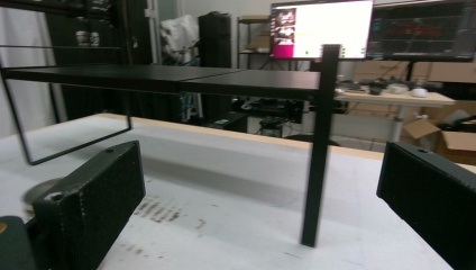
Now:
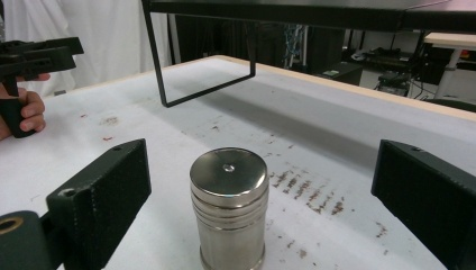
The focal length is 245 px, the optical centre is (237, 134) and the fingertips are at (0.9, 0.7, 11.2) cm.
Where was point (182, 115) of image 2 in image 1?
[48, 170]
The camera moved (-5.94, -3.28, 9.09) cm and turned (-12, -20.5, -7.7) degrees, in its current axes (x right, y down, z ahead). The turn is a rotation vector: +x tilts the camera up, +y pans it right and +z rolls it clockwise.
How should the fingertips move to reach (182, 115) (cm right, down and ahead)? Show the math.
In image 1: (48, 170)
Lens distortion: small, but the shift is too small to rely on once the turn is undone
Estimated depth ≈ 36.1 cm
Right of the camera = (x − centre x) × depth ÷ focal length = (182 − 237) × 36.1 ÷ 245 = -8.1 cm
Down from the camera = (y − centre y) × depth ÷ focal length = (115 − 134) × 36.1 ÷ 245 = -2.8 cm
From the fingertips = (right, down, depth) − fingertips = (-8.1, -2.8, 36.1) − (0.9, 0.7, 11.2) = (-9.0, -3.5, 24.9) cm
Between the fingers? no
